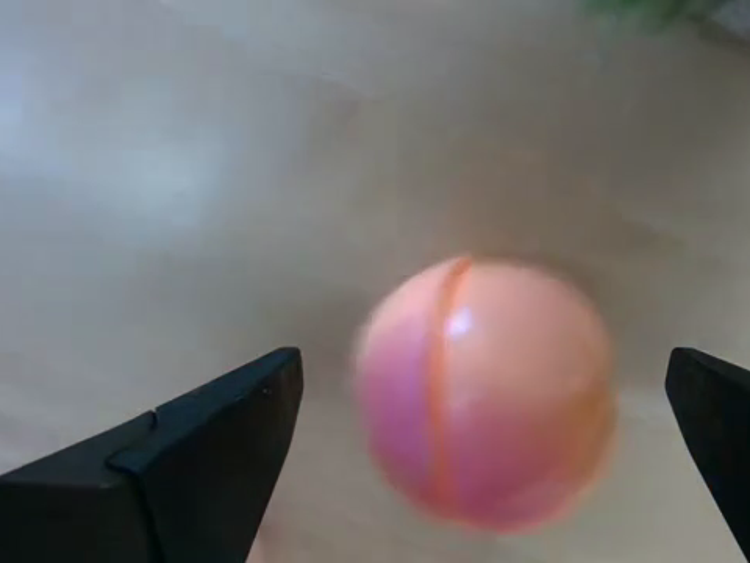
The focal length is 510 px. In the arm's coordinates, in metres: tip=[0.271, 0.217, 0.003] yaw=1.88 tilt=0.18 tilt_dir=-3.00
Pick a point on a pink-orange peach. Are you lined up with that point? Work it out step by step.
Pink-orange peach: at (485, 410)
Where the gripper would land: (497, 375)
Error right in the image: about -0.005 m
Error up in the image: about 0.002 m
Image right, in the arm's axes = (cos(yaw), sin(yaw)) = (cos(1.88), sin(1.88)) = (-0.304, 0.953)
Image up, in the arm's axes = (-sin(yaw), cos(yaw)) = (-0.953, -0.304)
Move = error right * image right + error up * image up = -0.005 * (-0.304, 0.953) + 0.002 * (-0.953, -0.304) = (0.000, -0.005) m
Goal = tip + move = (0.271, 0.217) + (0.000, -0.005) = (0.271, 0.212) m
Distance to move = sqrt(0.000^2 + (-0.005)^2) = 0.005 m
Lined up (within 0.02 m)? 0.005 < 0.02, so yes
